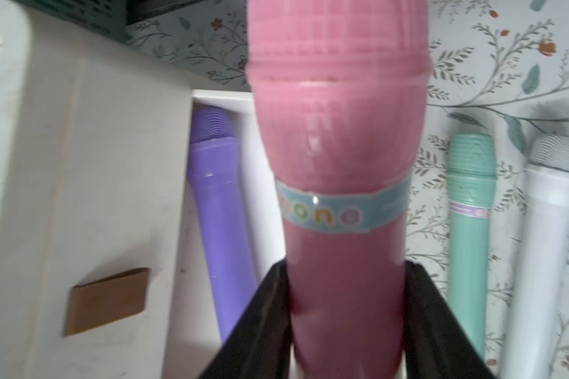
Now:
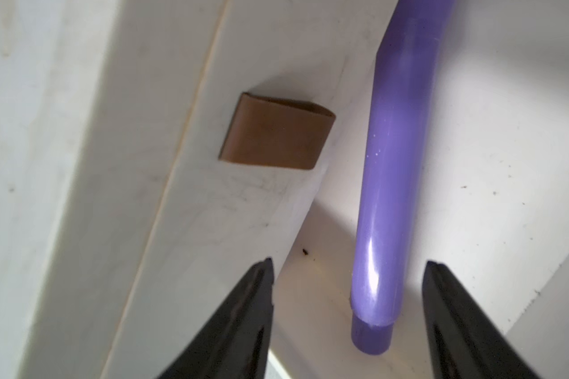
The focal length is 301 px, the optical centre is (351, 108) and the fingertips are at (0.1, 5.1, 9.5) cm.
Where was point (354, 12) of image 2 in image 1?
[146, 204]
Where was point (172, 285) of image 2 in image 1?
out of view
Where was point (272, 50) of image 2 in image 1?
[88, 254]
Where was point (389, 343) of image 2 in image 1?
out of view
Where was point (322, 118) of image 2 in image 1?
[138, 275]
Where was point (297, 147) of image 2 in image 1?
[123, 302]
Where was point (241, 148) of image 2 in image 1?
[78, 322]
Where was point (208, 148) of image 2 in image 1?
[53, 332]
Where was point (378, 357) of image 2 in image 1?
out of view
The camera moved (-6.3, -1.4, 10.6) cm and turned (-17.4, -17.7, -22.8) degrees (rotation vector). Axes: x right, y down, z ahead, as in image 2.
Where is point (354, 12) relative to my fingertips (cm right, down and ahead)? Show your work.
Same point in image 1: (146, 204)
Lens distortion: small
Corrected for the turn = (146, 204) rotated by (17.4, 17.7, 22.8) degrees = (261, 48)
Parallax in x = 261 - 354 = -93 px
Pixels from centre = 261 - 351 = -90 px
Depth = (focal length * move right - pixels from centre * move ahead) / parallax = (301 * (-6.3) - (-90) * 10.6) / (-93) = (-1896.3 - (-954)) / (-93) = -942.3 / (-93) = 10.1 cm
Right of the camera: about 0.1 cm
Down from the camera: about -3.1 cm
Offset = (right, down, depth) - fingertips = (0.1, -3.1, 10.1) - (0.1, 5.1, 9.5) = (0.0, -8.2, 0.6) cm
Is that point where the fingertips would close? no
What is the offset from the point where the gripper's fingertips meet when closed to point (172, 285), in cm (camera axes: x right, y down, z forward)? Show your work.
Same point in image 1: out of view, so can't triangulate
Depth: about 9.1 cm
Right of the camera: about -5.5 cm
Down from the camera: about 5.0 cm
Offset = (right, down, depth) - fingertips = (-5.5, 5.0, 9.1) - (0.1, 5.1, 9.5) = (-5.6, -0.1, -0.4) cm
Is that point where the fingertips would close? no
